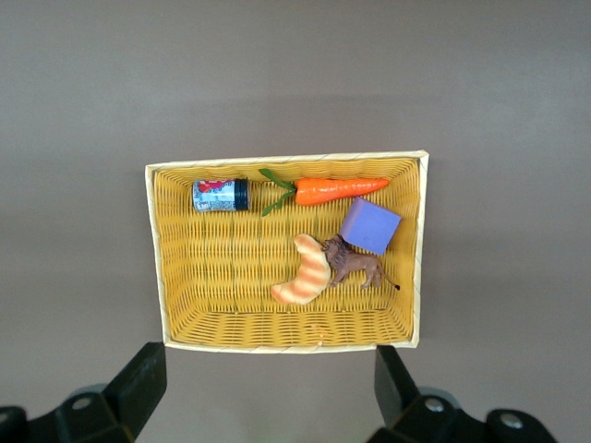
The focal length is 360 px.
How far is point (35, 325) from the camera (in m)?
0.61
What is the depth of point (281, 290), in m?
0.57
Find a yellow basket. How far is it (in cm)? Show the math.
Location: (286, 160)
Endpoints: (155, 260), (421, 249)
Span in pixels = sqrt((421 - 155)**2 + (260 - 249)**2) = 266 px
Physical span ~ 38.5 cm
Distance = focal length * physical span / span in pixels = 360 * 38.5 / 266 = 52.1 cm
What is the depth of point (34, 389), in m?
0.63
